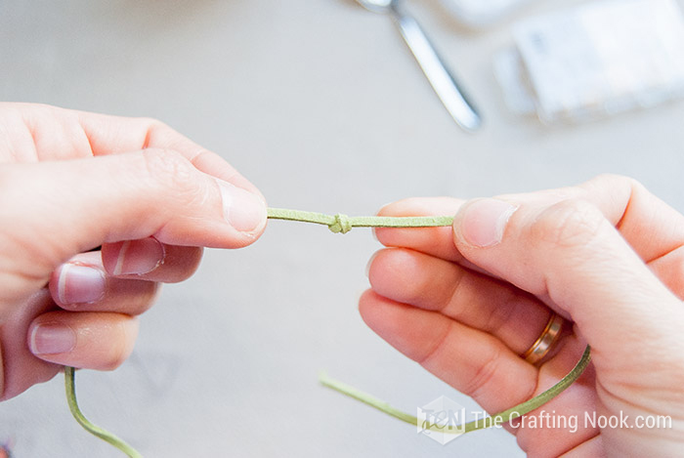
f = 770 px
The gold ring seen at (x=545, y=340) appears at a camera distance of 21.9 cm.
